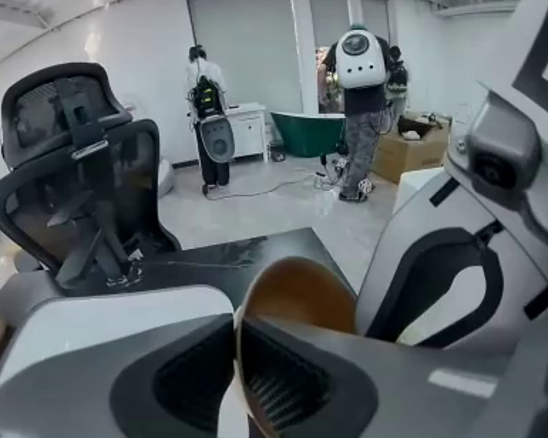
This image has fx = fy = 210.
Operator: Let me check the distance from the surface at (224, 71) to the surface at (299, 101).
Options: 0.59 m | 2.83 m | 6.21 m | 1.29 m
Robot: 1.29 m
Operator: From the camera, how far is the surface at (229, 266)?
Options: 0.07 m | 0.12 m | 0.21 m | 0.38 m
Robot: 0.38 m
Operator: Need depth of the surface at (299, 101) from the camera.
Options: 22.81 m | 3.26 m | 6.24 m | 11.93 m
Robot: 3.26 m
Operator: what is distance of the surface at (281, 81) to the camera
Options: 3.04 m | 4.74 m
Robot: 3.04 m
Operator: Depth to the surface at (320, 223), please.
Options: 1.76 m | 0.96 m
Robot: 1.76 m
